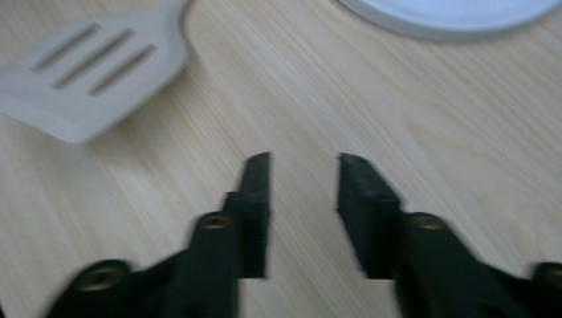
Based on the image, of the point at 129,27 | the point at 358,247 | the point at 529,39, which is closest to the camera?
the point at 358,247

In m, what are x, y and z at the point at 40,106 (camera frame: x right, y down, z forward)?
(-0.112, -0.024, 0.133)

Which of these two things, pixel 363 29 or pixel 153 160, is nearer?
pixel 153 160

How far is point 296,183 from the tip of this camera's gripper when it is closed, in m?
0.055

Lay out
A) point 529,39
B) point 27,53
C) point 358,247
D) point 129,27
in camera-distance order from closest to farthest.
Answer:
1. point 358,247
2. point 27,53
3. point 129,27
4. point 529,39

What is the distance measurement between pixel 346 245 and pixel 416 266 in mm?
101

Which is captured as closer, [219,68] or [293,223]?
[293,223]

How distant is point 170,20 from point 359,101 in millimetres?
132

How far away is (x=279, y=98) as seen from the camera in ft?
0.598

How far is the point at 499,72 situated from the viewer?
0.188m

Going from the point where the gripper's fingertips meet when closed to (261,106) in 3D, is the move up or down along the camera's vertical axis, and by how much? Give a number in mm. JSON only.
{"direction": "up", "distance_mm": 39}

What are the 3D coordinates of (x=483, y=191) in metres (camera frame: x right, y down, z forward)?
(0.118, 0.019, 0.166)

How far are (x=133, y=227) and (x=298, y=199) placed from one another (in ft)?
0.307

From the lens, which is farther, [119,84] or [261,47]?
[261,47]

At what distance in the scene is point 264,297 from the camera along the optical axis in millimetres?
150

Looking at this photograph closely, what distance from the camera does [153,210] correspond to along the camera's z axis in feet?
0.532

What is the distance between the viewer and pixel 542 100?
0.600ft

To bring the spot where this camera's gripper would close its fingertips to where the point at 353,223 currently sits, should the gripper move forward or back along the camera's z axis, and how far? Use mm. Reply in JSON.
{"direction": "back", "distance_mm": 27}

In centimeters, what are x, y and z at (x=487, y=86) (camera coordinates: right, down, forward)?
(13.4, -4.7, 18.5)

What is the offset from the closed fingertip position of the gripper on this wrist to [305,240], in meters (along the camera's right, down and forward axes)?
(0.005, 0.038, 0.046)

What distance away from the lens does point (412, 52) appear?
0.192 metres

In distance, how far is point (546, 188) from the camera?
16.7cm

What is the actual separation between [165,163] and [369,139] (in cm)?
12.3

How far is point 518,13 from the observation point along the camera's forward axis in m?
0.187

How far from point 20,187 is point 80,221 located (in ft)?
0.141

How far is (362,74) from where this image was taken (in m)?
0.187

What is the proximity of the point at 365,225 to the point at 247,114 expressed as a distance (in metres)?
0.120
